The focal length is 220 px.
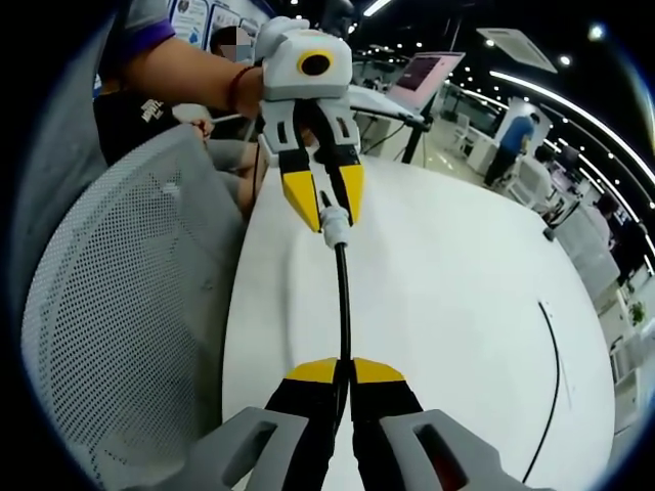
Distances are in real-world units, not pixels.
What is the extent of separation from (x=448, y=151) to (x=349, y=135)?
14.790 ft

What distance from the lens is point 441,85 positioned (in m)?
0.377

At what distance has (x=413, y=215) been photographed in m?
0.403

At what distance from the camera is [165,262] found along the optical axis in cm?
16.4

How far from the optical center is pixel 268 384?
172 millimetres

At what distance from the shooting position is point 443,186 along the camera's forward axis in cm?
53.9

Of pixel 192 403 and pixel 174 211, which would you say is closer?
pixel 192 403

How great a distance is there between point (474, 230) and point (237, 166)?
1.000 meters

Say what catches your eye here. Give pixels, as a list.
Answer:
- bright light strip (536,88)

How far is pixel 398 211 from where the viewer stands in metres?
0.400

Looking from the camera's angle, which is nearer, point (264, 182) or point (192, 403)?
point (192, 403)

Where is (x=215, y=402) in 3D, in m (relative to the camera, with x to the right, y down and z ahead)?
(-0.125, 0.151, 0.159)

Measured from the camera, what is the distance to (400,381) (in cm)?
8.0

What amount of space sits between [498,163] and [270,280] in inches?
142.22

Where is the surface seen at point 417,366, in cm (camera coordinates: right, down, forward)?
(9.0, 12.5, 20.9)

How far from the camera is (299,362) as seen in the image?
193 mm

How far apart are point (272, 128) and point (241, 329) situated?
198mm

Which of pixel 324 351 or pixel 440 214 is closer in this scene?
pixel 324 351
